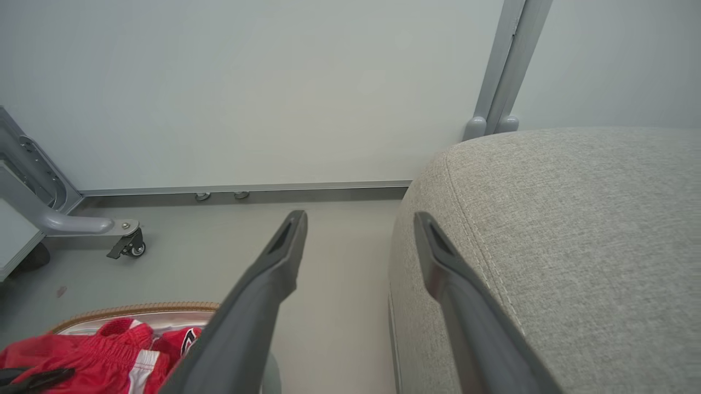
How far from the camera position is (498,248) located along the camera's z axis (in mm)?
185

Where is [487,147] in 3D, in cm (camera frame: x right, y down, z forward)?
(13.9, -5.0, 27.0)

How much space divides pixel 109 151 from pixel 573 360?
31.73 inches

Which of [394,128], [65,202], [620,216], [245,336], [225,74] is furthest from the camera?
[65,202]

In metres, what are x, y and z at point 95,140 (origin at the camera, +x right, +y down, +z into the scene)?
(-0.549, -0.120, 0.558)

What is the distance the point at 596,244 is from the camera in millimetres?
161

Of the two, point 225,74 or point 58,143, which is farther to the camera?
point 58,143

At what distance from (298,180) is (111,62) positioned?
0.406m

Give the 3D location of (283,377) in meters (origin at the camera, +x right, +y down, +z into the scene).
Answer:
(-0.103, 0.283, 0.413)

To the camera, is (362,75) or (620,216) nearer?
(620,216)

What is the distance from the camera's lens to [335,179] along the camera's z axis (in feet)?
2.092

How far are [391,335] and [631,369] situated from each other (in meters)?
0.378

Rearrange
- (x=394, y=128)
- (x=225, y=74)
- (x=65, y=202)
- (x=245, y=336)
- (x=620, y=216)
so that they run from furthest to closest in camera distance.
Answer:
(x=65, y=202), (x=394, y=128), (x=225, y=74), (x=620, y=216), (x=245, y=336)

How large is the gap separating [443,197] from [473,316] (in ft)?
0.633

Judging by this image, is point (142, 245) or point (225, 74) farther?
point (142, 245)

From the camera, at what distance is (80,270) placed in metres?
0.571

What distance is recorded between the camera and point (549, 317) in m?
0.145

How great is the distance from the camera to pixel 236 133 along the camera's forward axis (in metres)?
0.555

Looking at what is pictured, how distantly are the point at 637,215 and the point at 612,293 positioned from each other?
2.67 inches

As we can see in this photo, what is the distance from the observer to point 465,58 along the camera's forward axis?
1.524 feet

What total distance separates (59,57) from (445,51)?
0.678 m

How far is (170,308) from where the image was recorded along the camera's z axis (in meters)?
0.349

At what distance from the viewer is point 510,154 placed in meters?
0.248
